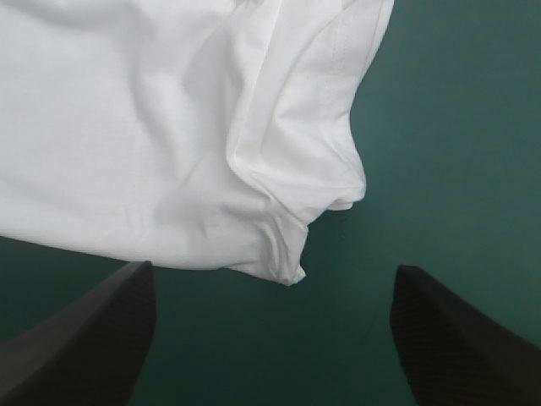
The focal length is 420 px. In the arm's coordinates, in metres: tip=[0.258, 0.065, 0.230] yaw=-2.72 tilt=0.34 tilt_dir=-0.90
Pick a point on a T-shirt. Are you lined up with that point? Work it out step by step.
T-shirt: at (175, 134)
Where the gripper would land: (289, 232)
Error right in the image ≈ -0.077 m
Error up in the image ≈ 0.059 m
Image right, in the arm's axes = (cos(yaw), sin(yaw)) = (cos(-2.72), sin(-2.72)) = (-0.912, -0.409)
Image up, in the arm's axes = (-sin(yaw), cos(yaw)) = (0.409, -0.912)
Move = error right · image right + error up · image up = -0.077 · (-0.912, -0.409) + 0.059 · (0.409, -0.912) = (0.094, -0.022) m
Target = tip + move = (0.258, 0.065) + (0.094, -0.022) = (0.352, 0.043) m
Length of the move = √(0.094² + (-0.022)²) = 0.097 m
Lined up (within 0.02 m)? 0.097 ≥ 0.02, so no
